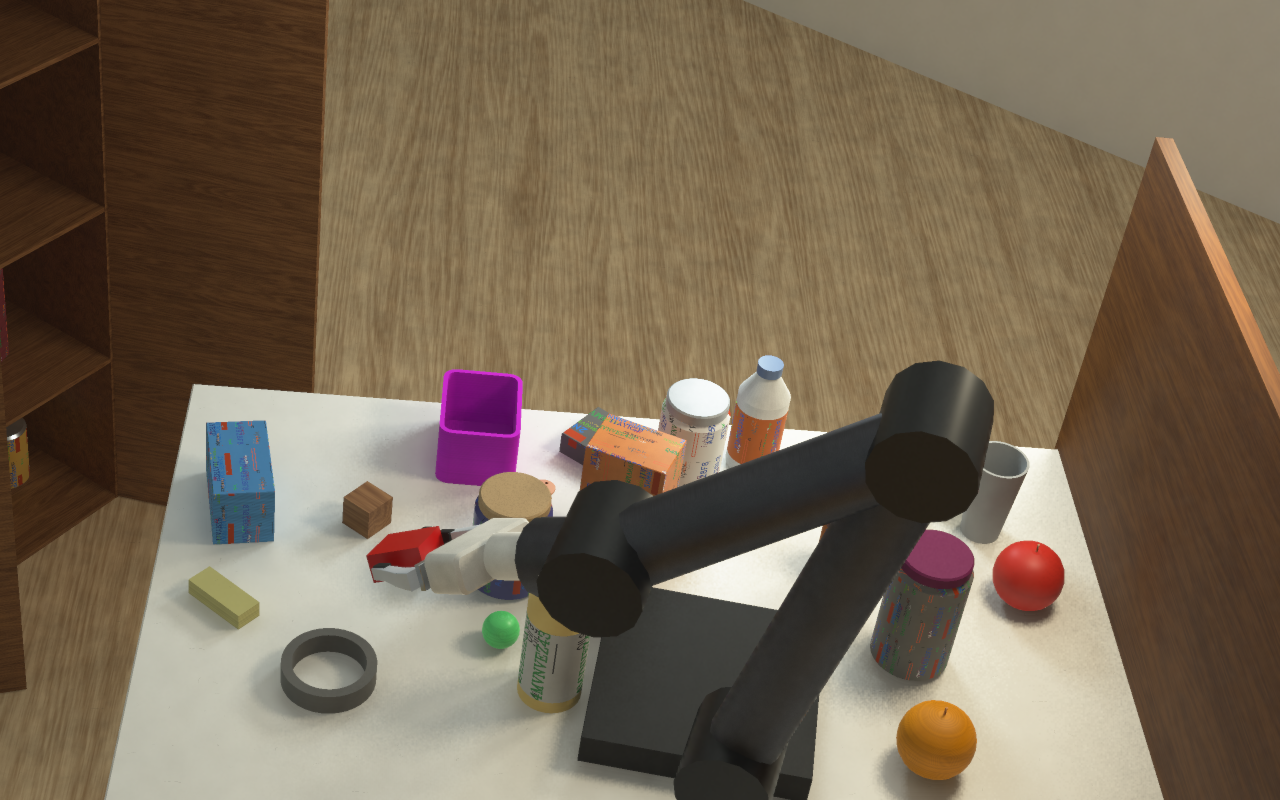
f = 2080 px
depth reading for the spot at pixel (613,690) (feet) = 6.9
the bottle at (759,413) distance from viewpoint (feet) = 7.9
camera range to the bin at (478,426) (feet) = 8.1
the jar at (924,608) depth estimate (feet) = 7.1
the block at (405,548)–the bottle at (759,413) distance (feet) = 2.3
